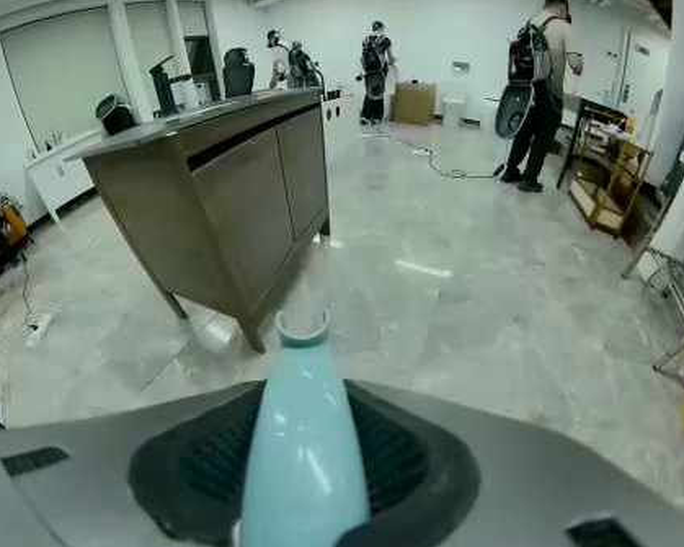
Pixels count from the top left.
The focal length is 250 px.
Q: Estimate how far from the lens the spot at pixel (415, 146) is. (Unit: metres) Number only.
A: 2.64
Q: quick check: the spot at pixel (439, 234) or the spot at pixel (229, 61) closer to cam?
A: spot at pixel (439, 234)
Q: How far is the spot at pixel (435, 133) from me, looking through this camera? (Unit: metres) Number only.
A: 3.16
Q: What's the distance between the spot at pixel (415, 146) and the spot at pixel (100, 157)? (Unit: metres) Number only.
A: 2.92
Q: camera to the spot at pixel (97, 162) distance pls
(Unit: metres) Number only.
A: 0.42
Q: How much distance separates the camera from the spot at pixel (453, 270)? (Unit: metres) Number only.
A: 1.14
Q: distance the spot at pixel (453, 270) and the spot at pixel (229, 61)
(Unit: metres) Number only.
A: 2.38
